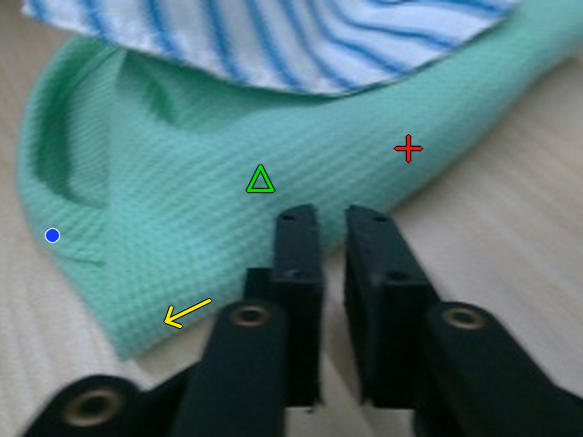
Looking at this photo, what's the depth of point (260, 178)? 9.7 cm or so.
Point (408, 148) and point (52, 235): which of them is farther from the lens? Point (52, 235) lies farther out.
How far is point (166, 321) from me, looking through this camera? 9.4 cm, roughly.
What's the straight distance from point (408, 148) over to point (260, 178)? Around 3.5 cm, point to point.
